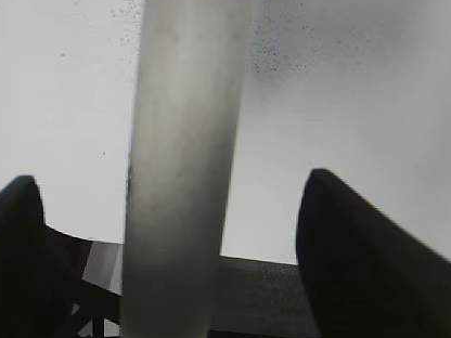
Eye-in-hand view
**Lining up with the knife handle — what's the left/right and up/down move for the gripper, in inches?**
right 0.1 inches and up 1.5 inches

**camera to the knife handle distance pls
[inches]**
roughly 3.4 inches

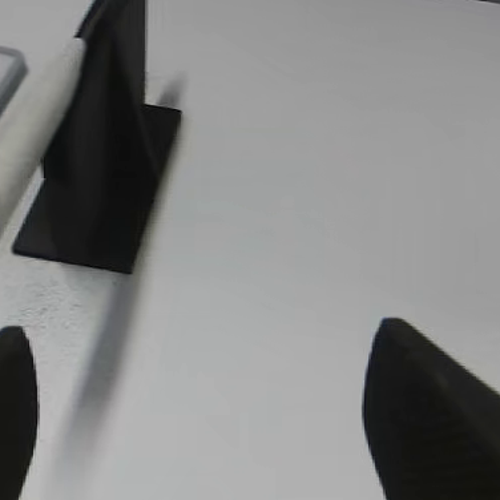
**camera to the stand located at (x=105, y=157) distance pls
[inches]**
roughly 15.9 inches

